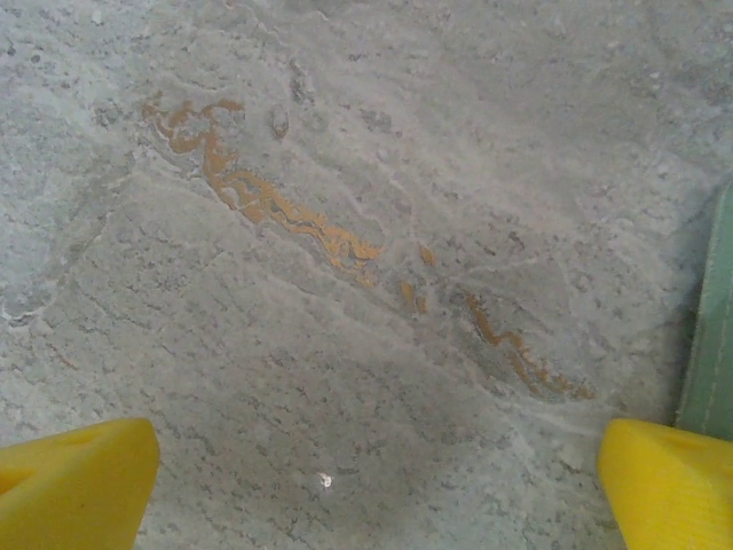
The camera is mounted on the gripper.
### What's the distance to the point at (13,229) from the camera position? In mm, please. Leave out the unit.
121

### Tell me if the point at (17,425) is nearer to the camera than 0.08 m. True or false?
false

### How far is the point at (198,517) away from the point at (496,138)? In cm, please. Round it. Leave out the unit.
11

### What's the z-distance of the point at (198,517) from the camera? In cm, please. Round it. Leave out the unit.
11

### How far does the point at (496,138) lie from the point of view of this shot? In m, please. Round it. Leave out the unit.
0.10

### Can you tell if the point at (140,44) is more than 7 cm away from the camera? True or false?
true

